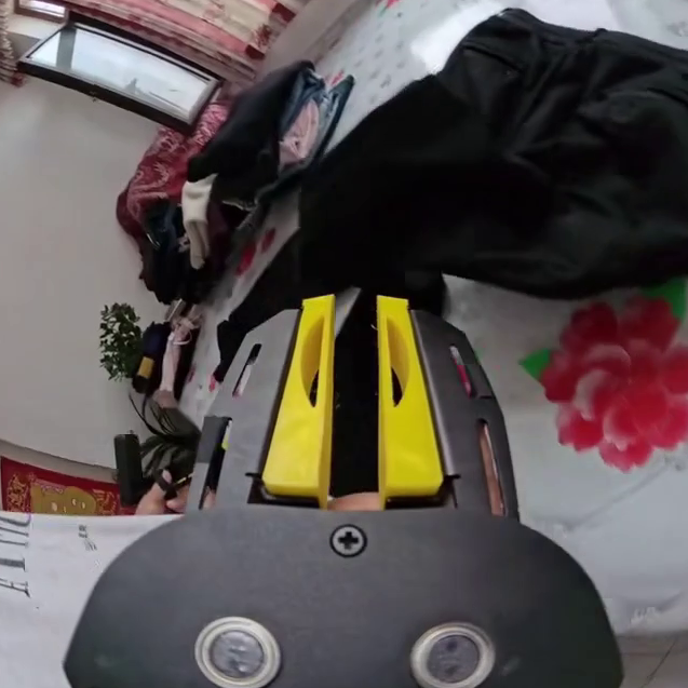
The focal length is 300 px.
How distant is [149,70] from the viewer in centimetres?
130.5

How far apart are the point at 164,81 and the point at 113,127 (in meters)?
0.521

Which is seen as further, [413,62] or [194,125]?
[194,125]

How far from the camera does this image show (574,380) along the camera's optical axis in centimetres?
20.6

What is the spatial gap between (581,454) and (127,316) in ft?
5.734

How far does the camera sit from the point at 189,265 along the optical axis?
1081mm

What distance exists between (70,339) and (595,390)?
85.50 inches

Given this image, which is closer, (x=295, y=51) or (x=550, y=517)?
(x=550, y=517)

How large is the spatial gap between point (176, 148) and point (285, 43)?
94.7 cm

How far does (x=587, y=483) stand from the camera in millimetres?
175

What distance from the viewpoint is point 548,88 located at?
21.7cm

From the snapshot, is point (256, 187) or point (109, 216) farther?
point (109, 216)

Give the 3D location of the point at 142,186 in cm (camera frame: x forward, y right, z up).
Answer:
(141.3, -121.9, 90.7)

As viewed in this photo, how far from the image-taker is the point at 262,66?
1322 mm

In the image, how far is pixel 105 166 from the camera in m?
1.487

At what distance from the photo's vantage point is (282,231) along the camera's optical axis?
77.2 centimetres

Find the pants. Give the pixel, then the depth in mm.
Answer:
(552, 156), 215 mm

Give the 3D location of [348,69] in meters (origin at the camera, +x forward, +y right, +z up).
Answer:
(0.779, 0.019, 0.942)
